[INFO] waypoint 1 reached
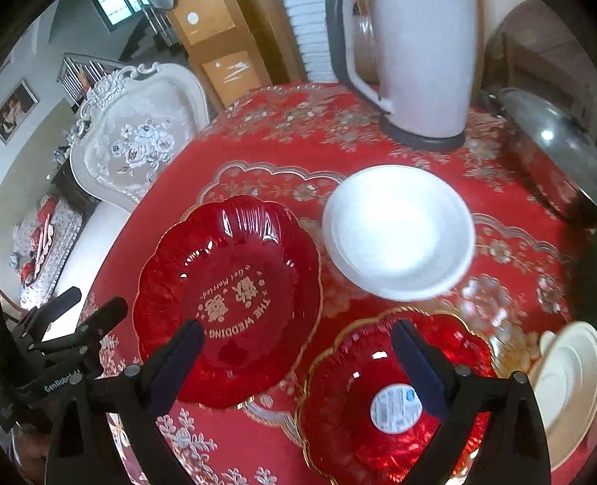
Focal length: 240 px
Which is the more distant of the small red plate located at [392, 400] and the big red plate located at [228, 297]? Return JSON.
{"answer": "big red plate"}
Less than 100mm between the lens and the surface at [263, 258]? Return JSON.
{"answer": false}
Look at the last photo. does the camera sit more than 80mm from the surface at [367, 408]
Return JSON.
{"answer": true}
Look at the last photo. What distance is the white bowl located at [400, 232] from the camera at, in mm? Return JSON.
{"answer_mm": 215}
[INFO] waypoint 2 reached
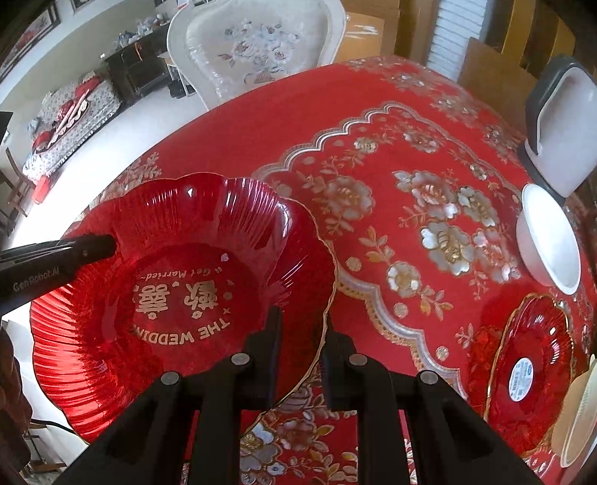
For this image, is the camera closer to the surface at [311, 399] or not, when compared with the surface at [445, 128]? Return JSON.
{"answer": true}
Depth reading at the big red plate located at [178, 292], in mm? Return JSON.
{"answer_mm": 153}
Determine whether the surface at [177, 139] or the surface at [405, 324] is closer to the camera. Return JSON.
{"answer": "surface at [405, 324]"}
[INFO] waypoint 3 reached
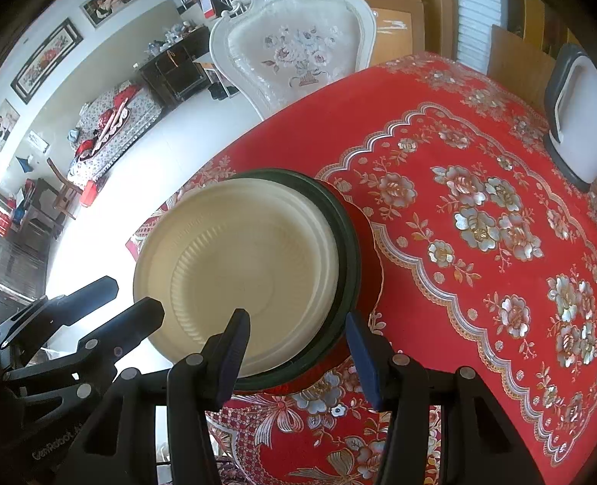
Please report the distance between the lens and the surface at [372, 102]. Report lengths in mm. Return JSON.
{"answer_mm": 326}
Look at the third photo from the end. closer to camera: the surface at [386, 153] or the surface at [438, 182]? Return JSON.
{"answer": "surface at [438, 182]"}
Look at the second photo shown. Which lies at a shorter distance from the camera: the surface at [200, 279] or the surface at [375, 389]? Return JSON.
{"answer": "surface at [375, 389]"}
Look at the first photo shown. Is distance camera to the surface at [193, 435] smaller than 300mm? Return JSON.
{"answer": true}
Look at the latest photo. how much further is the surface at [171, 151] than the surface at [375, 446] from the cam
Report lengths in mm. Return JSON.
{"answer_mm": 1700}
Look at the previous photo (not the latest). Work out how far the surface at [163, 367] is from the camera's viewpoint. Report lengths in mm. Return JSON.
{"answer_mm": 125}
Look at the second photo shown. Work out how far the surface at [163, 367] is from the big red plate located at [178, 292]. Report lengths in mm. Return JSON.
{"answer_mm": 56}
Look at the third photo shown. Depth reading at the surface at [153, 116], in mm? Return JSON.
{"answer_mm": 2250}
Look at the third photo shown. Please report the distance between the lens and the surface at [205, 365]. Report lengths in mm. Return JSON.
{"answer_mm": 71}
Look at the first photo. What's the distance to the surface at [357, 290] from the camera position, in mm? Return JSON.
{"answer_mm": 205}
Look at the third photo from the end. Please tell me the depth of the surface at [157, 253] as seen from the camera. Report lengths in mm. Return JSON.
{"answer_mm": 232}
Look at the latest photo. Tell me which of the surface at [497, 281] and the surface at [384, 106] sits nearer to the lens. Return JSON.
{"answer": "surface at [497, 281]"}
